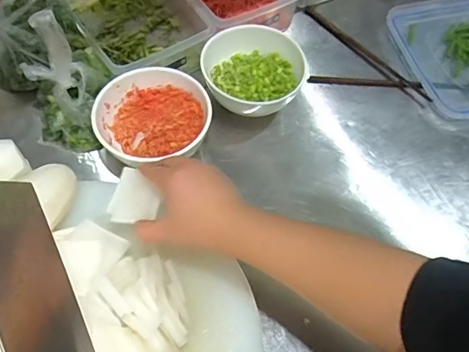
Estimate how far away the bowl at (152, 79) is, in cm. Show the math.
Edges: (90, 116), (212, 116)
True size ≈ 15.0 cm
Apparent size = 212 - 90 = 122 px
Focal length ≈ 460 px
Distance from the camera = focal length · true size / apparent size = 460 · 15.0 / 122 = 56.6 cm
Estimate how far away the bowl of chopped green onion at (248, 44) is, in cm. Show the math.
Edges: (201, 70), (308, 70)
True size ≈ 14.4 cm
Apparent size = 308 - 201 = 107 px
Distance from the camera = focal length · true size / apparent size = 460 · 14.4 / 107 = 61.9 cm
